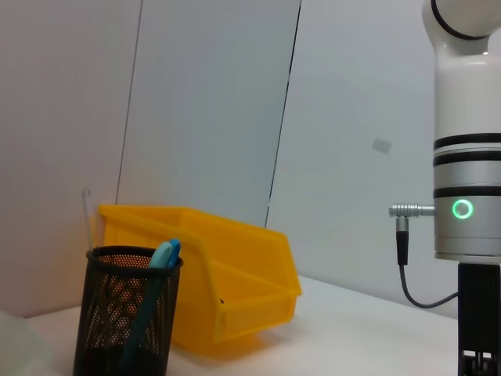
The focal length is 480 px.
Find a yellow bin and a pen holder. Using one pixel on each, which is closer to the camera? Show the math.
Yellow bin: pixel (240, 289), depth ≈ 59.1 cm
Pen holder: pixel (119, 276), depth ≈ 37.8 cm
Compare the depths: 37.8 < 59.1
Closer to the camera: pen holder
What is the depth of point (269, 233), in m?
0.573
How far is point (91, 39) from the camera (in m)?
0.530
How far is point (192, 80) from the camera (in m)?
0.686
